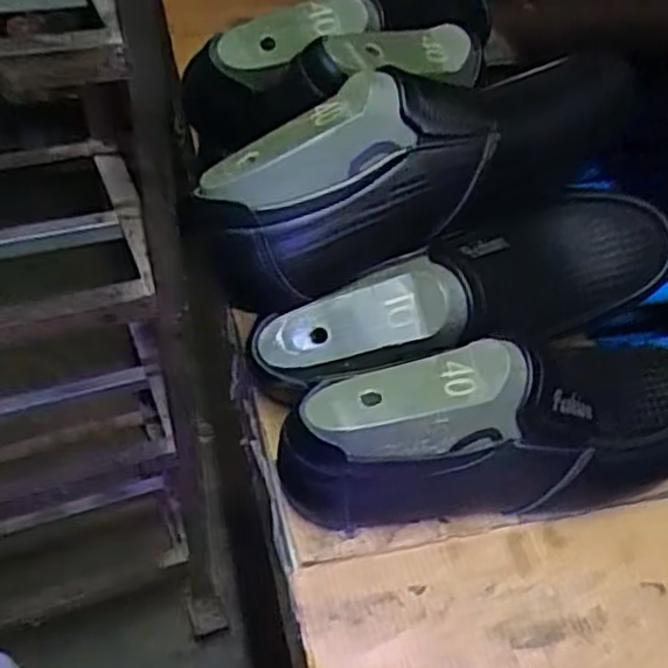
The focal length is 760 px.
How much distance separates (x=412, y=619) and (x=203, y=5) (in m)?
0.886

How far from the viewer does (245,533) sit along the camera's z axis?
3.800ft

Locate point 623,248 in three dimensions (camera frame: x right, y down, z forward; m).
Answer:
(0.170, -0.050, 0.445)

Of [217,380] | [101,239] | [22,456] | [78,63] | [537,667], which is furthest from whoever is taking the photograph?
[217,380]

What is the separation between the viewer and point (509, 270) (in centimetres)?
42.0

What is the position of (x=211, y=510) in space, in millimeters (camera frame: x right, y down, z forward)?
(-193, 280, 1195)

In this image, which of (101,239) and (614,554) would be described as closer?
(614,554)

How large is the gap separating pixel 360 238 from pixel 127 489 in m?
0.705

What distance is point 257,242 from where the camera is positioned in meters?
0.388

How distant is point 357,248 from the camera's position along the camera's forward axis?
1.347 feet

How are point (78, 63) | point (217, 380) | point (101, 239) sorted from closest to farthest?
point (78, 63), point (101, 239), point (217, 380)

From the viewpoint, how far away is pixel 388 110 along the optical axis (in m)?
0.388

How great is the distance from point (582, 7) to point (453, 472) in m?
0.851

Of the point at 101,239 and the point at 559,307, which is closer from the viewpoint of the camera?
the point at 559,307

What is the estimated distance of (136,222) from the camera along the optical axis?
2.450 feet

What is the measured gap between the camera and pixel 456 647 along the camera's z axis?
0.360 m

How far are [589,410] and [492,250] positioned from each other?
102 mm

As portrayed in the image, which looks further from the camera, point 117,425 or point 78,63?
point 117,425

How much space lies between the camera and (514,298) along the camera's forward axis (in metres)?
0.413

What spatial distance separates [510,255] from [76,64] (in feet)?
1.001

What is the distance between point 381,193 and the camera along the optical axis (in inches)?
15.71

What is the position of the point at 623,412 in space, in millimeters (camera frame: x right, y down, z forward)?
(158, 43, 411)

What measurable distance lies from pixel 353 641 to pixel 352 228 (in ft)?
0.680
